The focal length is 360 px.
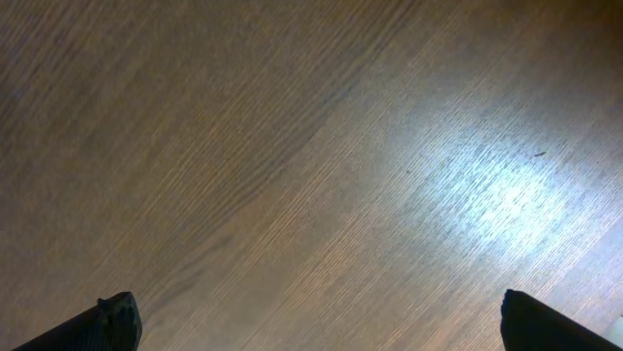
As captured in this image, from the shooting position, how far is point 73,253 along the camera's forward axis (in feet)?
0.943

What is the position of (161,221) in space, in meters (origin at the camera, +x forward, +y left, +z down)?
(0.290, 0.121, 0.037)

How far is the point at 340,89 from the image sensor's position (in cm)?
28.5

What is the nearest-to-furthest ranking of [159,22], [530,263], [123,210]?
[159,22] → [123,210] → [530,263]

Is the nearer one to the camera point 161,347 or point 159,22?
point 159,22

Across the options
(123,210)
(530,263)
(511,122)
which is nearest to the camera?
(123,210)

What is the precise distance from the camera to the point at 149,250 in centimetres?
29.4

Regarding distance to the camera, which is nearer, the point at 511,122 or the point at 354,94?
the point at 354,94

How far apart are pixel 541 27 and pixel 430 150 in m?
0.134

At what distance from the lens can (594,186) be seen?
1.092 ft

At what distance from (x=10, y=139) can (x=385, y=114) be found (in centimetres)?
28.5

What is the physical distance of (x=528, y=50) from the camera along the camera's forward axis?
0.975ft

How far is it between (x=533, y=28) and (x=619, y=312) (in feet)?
1.008

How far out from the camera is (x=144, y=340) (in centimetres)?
31.1

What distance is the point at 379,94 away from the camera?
29.0 centimetres

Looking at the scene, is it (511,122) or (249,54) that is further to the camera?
(511,122)

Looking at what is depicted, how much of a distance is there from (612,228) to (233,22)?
1.293ft

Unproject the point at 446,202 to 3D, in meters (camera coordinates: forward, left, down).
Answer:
(0.318, -0.120, 0.024)

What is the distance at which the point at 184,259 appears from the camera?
0.300m

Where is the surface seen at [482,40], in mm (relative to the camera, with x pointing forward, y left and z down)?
(291, -138, -109)

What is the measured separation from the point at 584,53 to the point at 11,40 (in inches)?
17.49

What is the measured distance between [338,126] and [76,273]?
24.5 centimetres

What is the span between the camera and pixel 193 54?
26.7 cm
